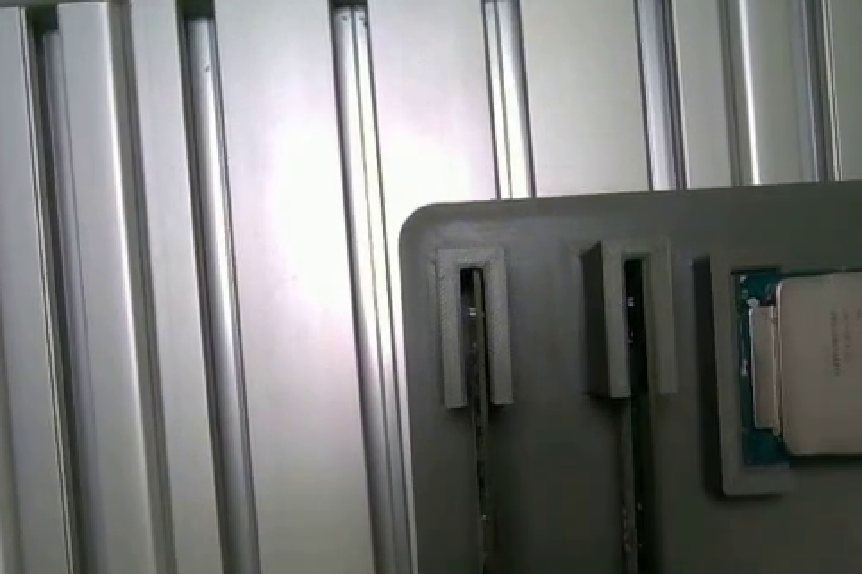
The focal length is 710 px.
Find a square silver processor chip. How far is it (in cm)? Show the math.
Location: (859, 331)
Opposite edges: (855, 272), (861, 452)
Apparent size = √((861 - 855)² + (452 - 272)²) = 180 px
Physical size ≈ 4.2 cm
Depth = focal length · physical size / apparent size = 710 · 4.2 / 180 = 16.6 cm
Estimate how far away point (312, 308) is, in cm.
18.5
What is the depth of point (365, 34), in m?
0.187
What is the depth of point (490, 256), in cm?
15.2
